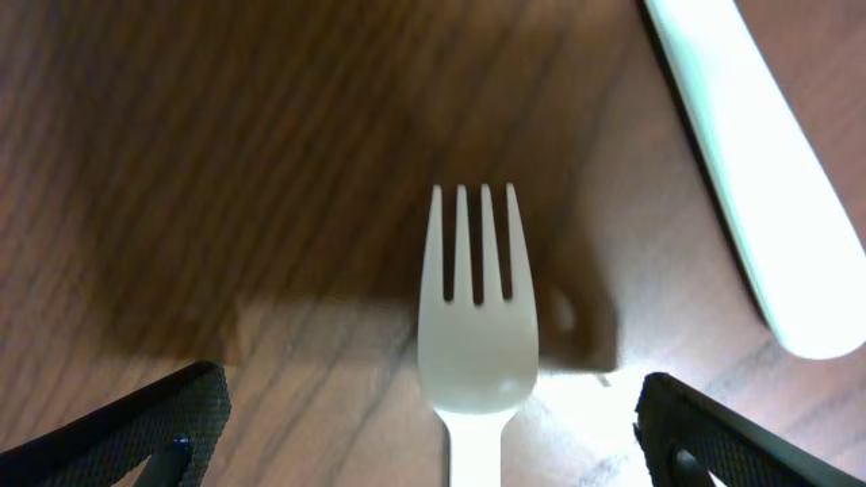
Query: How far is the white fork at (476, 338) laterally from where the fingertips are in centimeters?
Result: 1.0 centimetres to the right
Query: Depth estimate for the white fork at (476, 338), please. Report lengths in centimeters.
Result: about 9.3 centimetres
